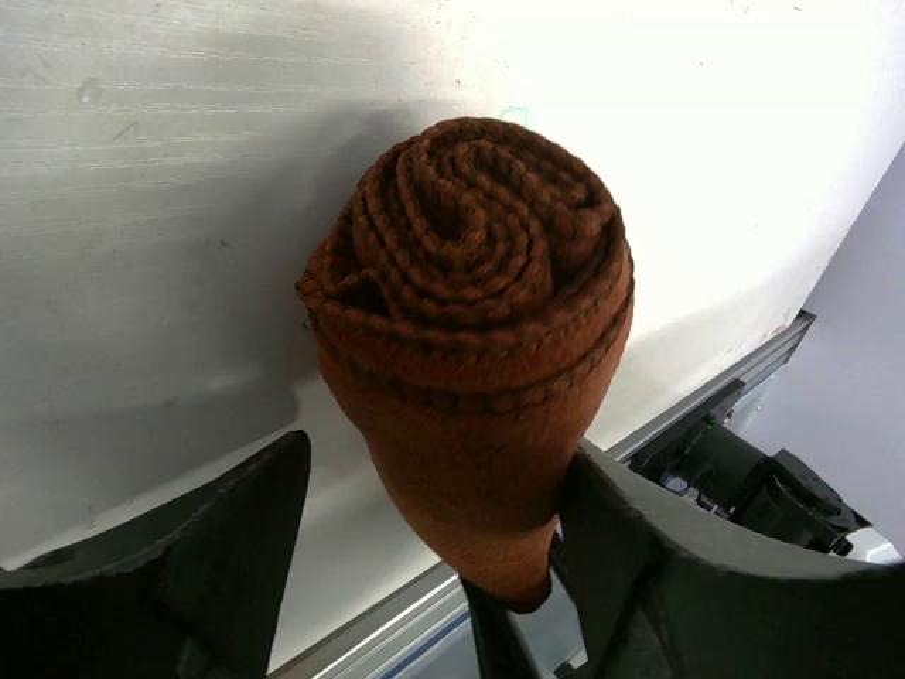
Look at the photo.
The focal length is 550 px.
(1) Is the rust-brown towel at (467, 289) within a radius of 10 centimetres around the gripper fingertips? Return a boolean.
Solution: True
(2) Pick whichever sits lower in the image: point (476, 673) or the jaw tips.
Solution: Point (476, 673)
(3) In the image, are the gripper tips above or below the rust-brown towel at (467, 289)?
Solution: Below
